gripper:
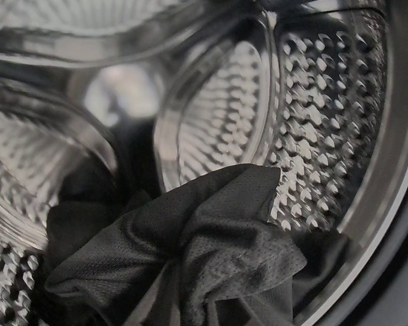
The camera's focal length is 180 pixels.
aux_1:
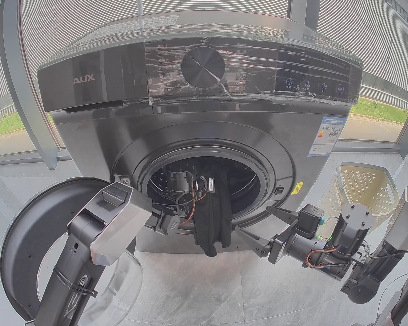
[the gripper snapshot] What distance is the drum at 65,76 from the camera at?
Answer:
12.7 cm
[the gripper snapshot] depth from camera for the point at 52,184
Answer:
18.6 cm
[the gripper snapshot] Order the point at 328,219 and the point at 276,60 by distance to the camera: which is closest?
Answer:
the point at 328,219
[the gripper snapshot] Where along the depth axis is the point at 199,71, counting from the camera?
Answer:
19.8 cm
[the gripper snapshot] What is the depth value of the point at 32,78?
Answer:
11.5 cm
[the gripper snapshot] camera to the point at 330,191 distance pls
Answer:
21.4 cm
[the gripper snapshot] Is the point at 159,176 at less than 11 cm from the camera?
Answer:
no
